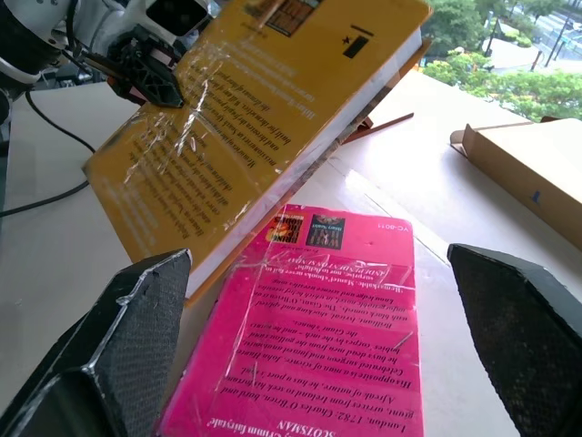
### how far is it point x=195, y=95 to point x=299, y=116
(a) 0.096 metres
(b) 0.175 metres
a

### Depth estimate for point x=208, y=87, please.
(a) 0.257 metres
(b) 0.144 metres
a

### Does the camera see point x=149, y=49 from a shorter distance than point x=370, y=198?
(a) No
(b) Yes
b

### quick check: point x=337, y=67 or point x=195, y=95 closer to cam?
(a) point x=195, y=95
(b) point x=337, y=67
b

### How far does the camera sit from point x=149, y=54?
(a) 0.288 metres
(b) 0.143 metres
a

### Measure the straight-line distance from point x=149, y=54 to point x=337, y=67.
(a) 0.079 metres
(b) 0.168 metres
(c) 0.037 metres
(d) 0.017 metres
b

